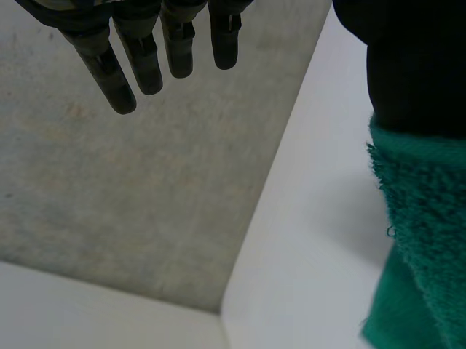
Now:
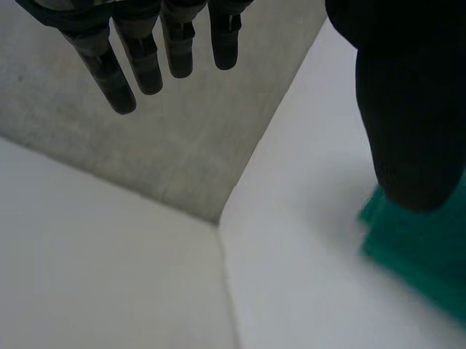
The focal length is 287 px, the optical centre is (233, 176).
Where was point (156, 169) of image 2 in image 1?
[151, 264]
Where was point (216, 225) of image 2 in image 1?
[218, 314]
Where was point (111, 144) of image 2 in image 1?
[102, 246]
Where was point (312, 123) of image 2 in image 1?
[300, 210]
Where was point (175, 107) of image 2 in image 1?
[164, 201]
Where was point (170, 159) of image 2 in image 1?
[163, 253]
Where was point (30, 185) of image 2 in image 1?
[16, 312]
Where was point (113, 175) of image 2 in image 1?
[107, 278]
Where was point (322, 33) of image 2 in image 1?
[295, 115]
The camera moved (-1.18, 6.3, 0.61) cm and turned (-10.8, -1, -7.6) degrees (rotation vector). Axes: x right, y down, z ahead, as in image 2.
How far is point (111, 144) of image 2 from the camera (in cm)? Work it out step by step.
Same point in image 1: (102, 246)
Lens distortion: small
Corrected for the turn = (102, 246) rotated by (10.8, 1, 7.6) degrees = (106, 174)
Parallax in y = 174 - 144 = 30 px
Pixels from centre = 174 - 176 = -2 px
Depth = (focal length * move down - pixels from centre * move ahead) / parallax = (287 * 6.3 - (-2) * 0.61) / 30 = (1808.1 - (-1.22)) / 30 = 1809.32 / 30 = 60.3 cm
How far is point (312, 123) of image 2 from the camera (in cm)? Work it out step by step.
Same point in image 1: (300, 210)
Lens distortion: small
Corrected for the turn = (300, 210) rotated by (10.8, 1, 7.6) degrees = (303, 165)
Parallax in y = 165 - 123 = 42 px
Pixels from centre = 165 - 176 = -11 px
Depth = (focal length * move down - pixels from centre * move ahead) / parallax = (287 * 6.3 - (-11) * 0.61) / 42 = (1808.1 - (-6.71)) / 42 = 1814.81 / 42 = 43.2 cm
